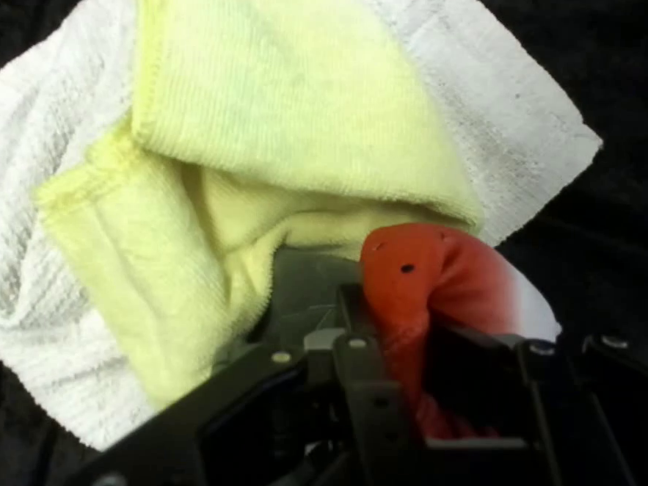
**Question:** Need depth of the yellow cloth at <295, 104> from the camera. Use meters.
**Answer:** 0.188 meters

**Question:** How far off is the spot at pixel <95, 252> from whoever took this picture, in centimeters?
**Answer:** 19.7 centimeters

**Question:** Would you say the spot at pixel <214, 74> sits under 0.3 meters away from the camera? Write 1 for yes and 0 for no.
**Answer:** 1

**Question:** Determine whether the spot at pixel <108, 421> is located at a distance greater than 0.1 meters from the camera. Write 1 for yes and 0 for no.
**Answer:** 1

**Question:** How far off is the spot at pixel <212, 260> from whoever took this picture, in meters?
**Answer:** 0.193 meters

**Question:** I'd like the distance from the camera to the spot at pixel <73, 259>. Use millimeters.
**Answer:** 203 millimeters

